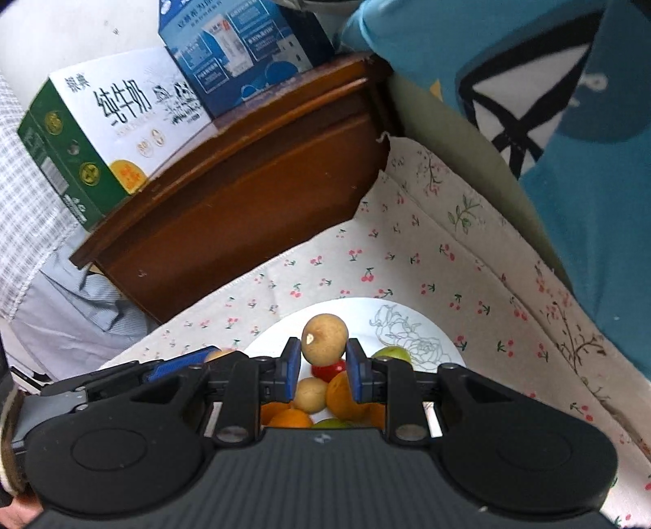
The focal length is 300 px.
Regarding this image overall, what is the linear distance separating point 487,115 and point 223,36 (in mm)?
473

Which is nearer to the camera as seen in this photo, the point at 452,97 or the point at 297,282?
the point at 452,97

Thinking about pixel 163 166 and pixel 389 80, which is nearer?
pixel 389 80

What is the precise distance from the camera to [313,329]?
0.488 feet

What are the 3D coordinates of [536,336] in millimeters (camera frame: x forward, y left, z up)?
(148, -131, -39)

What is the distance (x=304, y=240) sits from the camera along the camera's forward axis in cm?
38.4

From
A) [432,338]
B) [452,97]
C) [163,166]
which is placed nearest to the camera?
[452,97]

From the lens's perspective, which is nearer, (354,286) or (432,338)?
(432,338)

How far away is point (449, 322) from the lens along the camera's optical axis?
21.5 cm

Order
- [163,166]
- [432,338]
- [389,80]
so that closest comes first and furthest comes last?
[432,338] → [389,80] → [163,166]

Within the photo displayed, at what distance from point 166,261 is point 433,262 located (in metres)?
0.337

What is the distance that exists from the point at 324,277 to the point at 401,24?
24.3 centimetres

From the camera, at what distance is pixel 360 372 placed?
0.339 feet

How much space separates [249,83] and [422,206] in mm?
392

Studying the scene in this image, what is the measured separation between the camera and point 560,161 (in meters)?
0.082

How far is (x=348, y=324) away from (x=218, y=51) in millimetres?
492

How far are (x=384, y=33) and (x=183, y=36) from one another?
1.408ft

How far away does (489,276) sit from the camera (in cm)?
18.5

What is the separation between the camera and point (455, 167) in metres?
0.199

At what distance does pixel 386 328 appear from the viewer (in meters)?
0.225

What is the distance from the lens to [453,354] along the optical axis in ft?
0.597

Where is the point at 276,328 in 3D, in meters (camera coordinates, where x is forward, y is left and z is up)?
(0.271, 0.041, -0.050)

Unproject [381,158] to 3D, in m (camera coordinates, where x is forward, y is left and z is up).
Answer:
(0.320, -0.067, 0.129)
